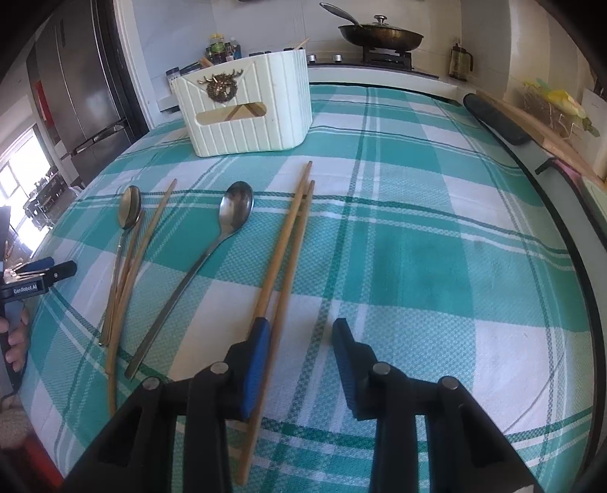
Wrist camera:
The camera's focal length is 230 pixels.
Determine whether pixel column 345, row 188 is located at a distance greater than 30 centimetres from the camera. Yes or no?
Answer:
No.
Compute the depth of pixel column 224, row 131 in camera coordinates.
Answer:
About 24 centimetres.
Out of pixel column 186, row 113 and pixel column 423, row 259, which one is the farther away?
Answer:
Pixel column 186, row 113.
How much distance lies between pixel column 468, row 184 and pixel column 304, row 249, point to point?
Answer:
About 20 centimetres.
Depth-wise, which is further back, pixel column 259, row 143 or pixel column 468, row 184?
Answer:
Pixel column 259, row 143.
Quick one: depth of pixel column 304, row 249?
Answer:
About 16 centimetres.
